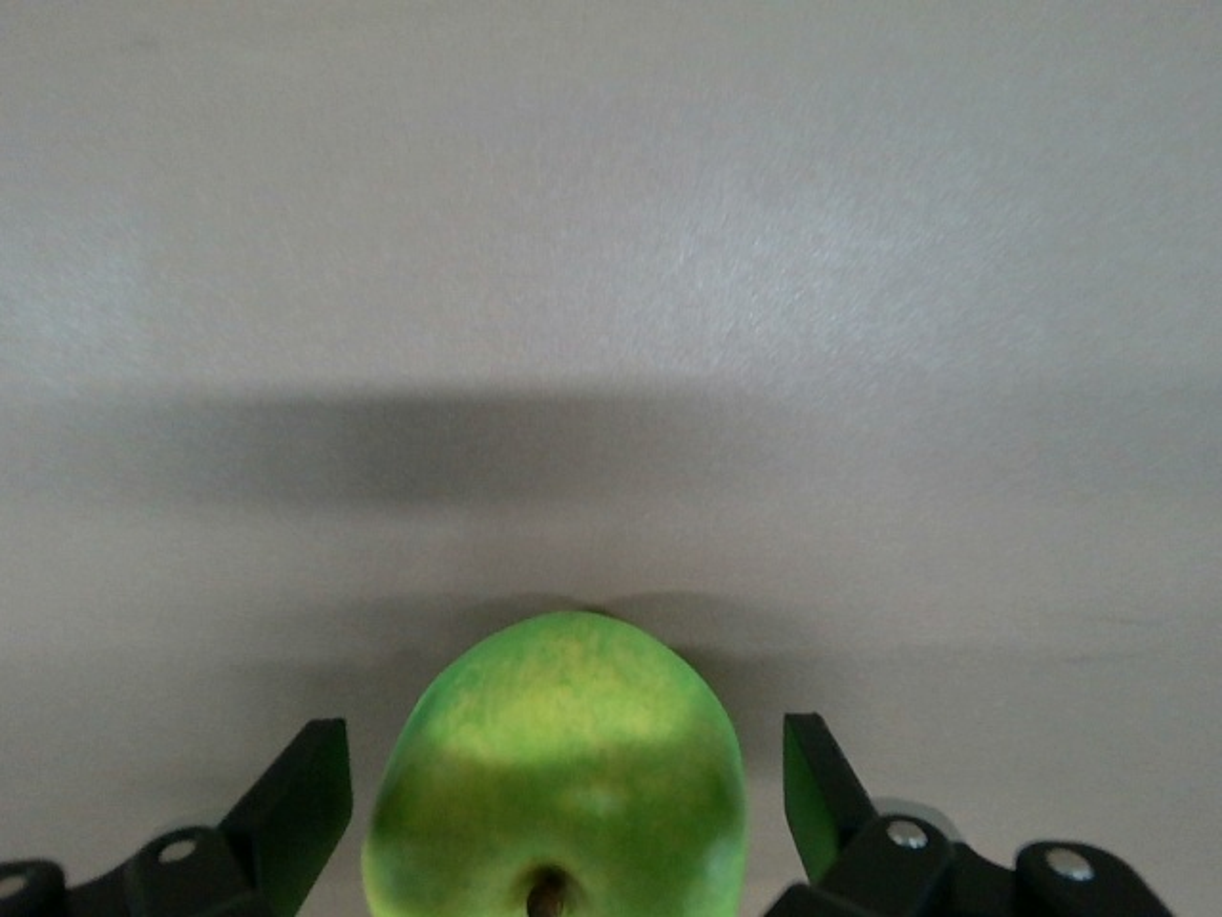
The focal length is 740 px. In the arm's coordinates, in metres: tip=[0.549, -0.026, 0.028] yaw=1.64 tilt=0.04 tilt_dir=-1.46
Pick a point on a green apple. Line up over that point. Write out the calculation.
Green apple: pixel (566, 765)
Where the gripper would land: (567, 730)
Gap right in the image ≈ 0.003 m
Gap up in the image ≈ 0.008 m (measured parallel to the ground, though from here the point appears below the landing spot)
Image right, in the arm's axes = (cos(yaw), sin(yaw)) = (cos(1.64), sin(1.64)) = (-0.069, 0.998)
Image up, in the arm's axes = (-sin(yaw), cos(yaw)) = (-0.998, -0.069)
Move = gap right × image right + gap up × image up = 0.003 × (-0.069, 0.998) + 0.008 × (-0.998, -0.069) = (-0.008, 0.002) m
New position = tip + move = (0.549, -0.026) + (-0.008, 0.002) = (0.541, -0.024) m
Length of the move = √((-0.008)² + 0.002²) = 0.008 m
Lined up before moving (within 0.02 m)? 0.008 < 0.02, so yes
